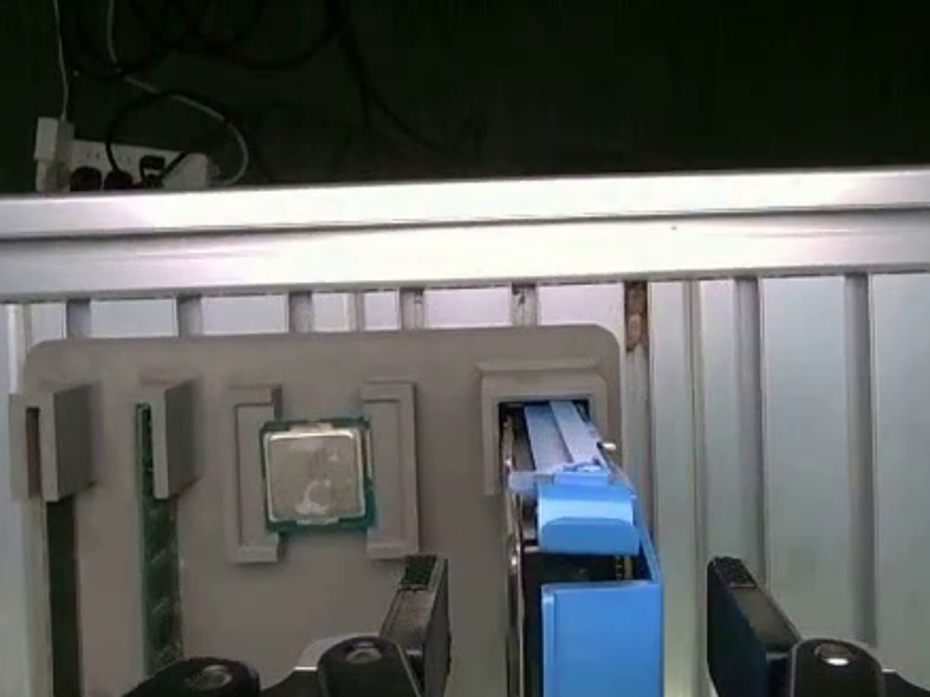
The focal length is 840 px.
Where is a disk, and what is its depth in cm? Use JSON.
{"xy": [597, 647], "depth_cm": 14.1}
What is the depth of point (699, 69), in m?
1.133
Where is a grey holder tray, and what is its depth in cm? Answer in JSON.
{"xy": [213, 368], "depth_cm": 28.9}
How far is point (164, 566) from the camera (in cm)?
27.7
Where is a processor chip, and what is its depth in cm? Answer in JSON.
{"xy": [313, 477], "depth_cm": 27.8}
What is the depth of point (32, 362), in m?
0.290
